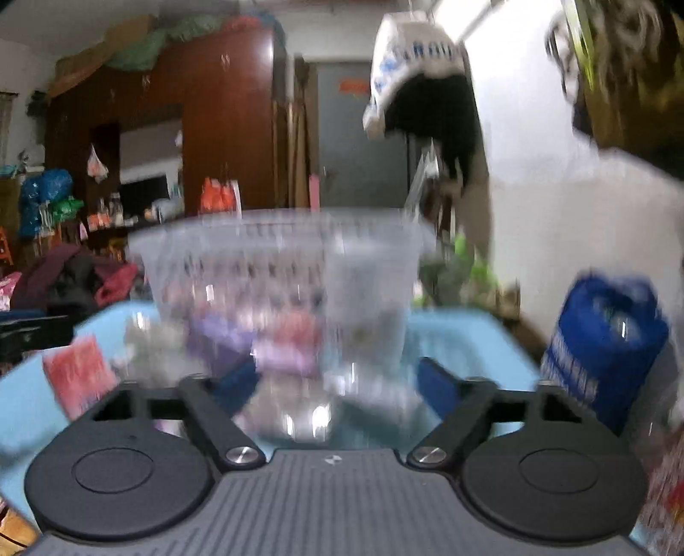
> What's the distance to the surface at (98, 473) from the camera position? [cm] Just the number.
3.9
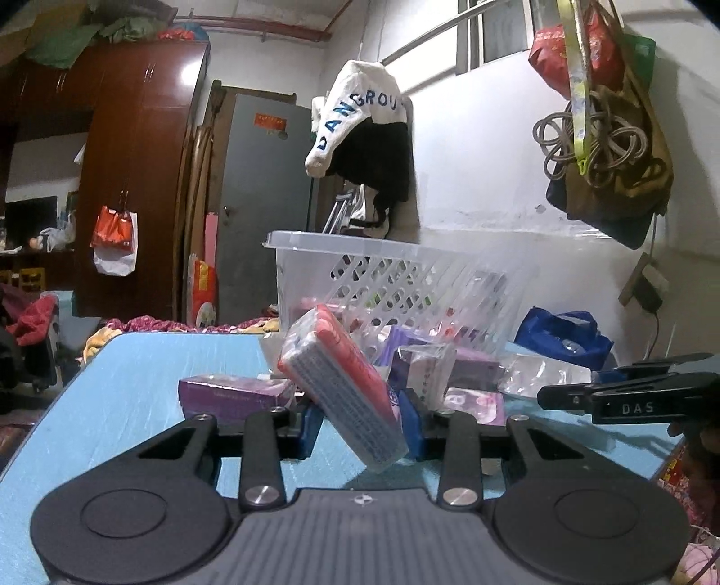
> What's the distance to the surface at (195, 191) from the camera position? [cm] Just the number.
224.7
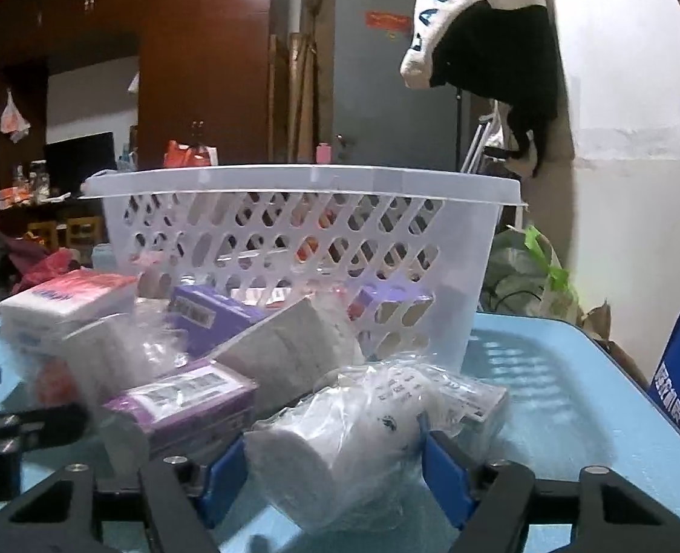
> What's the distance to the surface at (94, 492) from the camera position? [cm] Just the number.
7.1
